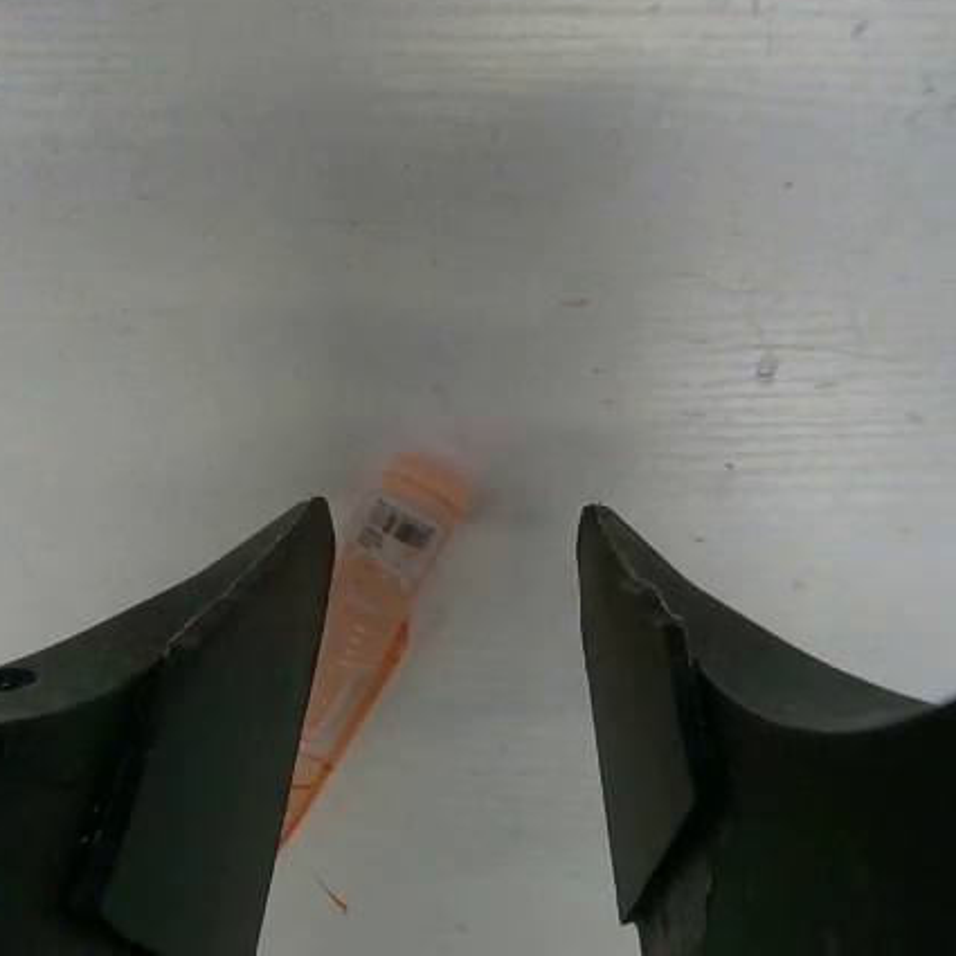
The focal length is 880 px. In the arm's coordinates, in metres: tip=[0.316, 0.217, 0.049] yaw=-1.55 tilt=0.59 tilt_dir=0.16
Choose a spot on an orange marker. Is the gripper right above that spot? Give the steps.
Orange marker: pixel (408, 518)
Going straight down, the gripper lands at: (478, 456)
Error right in the image ≈ -0.013 m
Error up in the image ≈ -0.009 m
Image right, in the arm's axes = (cos(yaw), sin(yaw)) = (cos(-1.55), sin(-1.55)) = (0.021, -1.000)
Image up, in the arm's axes = (-sin(yaw), cos(yaw)) = (1.000, 0.021)
Move = error right * image right + error up * image up = -0.013 * (0.021, -1.000) + (-0.009) * (1.000, 0.021) = (-0.009, 0.013) m
New position = tip + move = (0.316, 0.217) + (-0.009, 0.013) = (0.307, 0.230) m
Distance to move = sqrt((-0.009)^2 + 0.013^2) = 0.016 m
Lined up (within 0.02 m)? 0.016 < 0.02, so yes
